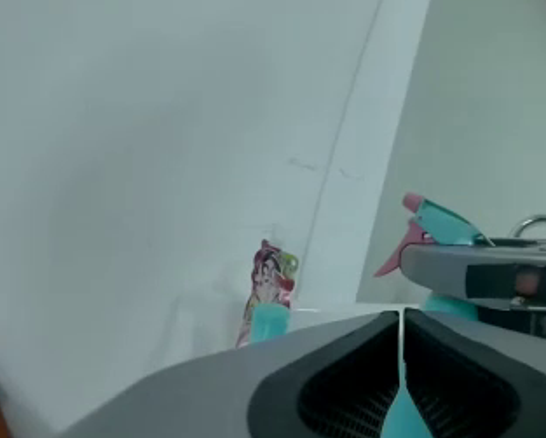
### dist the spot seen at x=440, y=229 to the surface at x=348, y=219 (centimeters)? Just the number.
21

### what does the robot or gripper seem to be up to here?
it looks like it's handling household items near a wall, but the exact task isn't clear.

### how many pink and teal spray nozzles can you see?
there's one, over on the right side.

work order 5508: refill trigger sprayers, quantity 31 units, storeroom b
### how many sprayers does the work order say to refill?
31 units

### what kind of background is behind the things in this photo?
it's a plain, pale, whitish surface with a greyish-green area on the right.

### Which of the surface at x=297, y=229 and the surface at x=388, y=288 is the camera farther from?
surface at x=388, y=288

